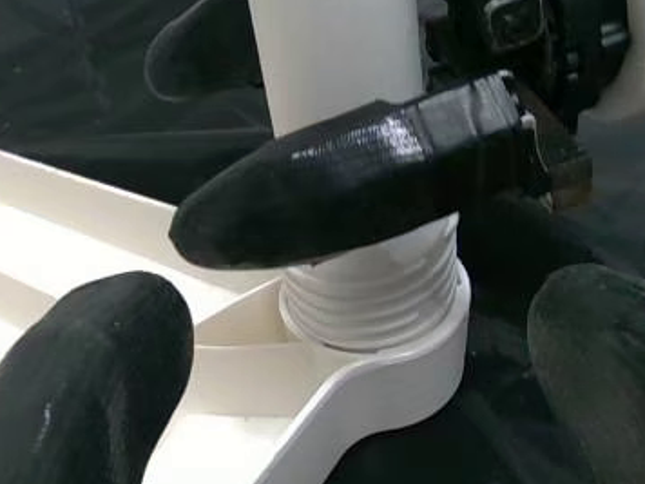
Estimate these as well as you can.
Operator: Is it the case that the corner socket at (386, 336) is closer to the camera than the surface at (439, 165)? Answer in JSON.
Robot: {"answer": false}
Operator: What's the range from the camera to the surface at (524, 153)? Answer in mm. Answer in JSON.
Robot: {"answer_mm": 131}
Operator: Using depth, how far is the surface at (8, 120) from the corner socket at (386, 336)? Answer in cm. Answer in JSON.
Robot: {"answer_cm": 28}
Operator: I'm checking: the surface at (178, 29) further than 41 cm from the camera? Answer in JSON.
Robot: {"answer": false}
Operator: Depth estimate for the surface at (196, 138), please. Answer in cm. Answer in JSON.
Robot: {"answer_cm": 32}
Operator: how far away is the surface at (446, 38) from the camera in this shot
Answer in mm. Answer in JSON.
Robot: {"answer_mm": 163}
